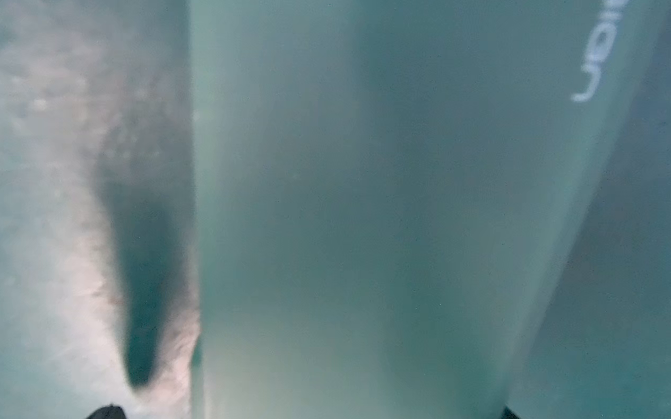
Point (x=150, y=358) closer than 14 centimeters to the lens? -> Yes
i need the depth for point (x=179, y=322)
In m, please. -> 0.090 meters
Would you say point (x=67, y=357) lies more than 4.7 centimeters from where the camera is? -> Yes
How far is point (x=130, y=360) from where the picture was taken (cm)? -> 9.2 centimeters
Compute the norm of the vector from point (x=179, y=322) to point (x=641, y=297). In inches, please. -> 5.1 inches
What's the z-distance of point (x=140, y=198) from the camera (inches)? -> 3.0 inches
